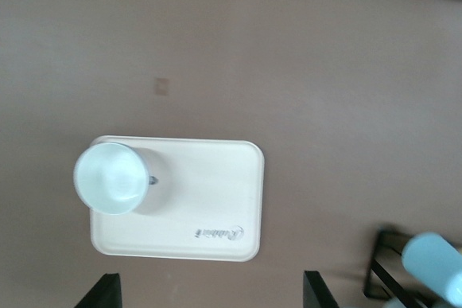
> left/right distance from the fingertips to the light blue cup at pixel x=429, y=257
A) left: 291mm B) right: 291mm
B
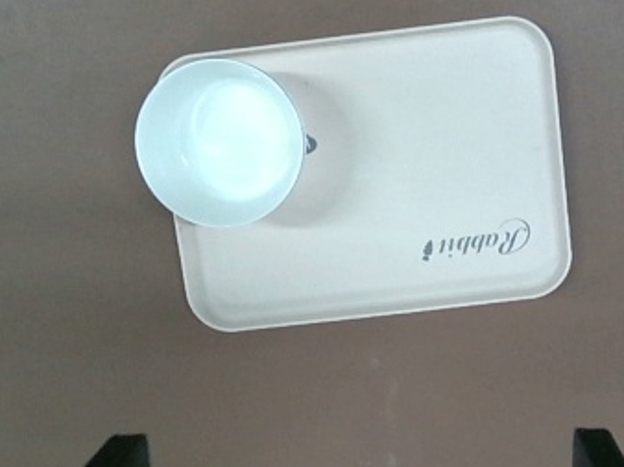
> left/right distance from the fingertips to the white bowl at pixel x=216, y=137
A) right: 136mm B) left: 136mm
B
